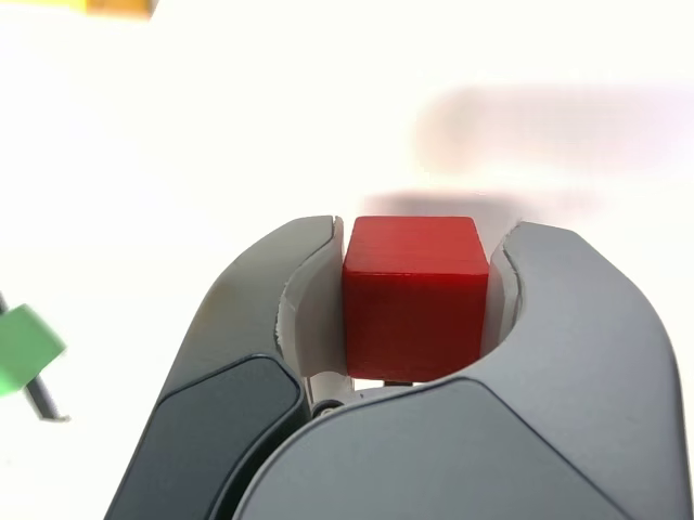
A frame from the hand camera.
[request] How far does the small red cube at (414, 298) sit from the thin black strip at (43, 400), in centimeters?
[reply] 33 centimeters
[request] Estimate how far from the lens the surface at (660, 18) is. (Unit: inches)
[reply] 6 inches
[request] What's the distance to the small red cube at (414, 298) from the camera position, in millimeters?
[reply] 112 millimeters
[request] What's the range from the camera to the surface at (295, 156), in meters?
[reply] 0.20 meters
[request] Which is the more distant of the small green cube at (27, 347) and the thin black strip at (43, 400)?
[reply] the thin black strip
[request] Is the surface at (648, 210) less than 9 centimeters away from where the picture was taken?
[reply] no
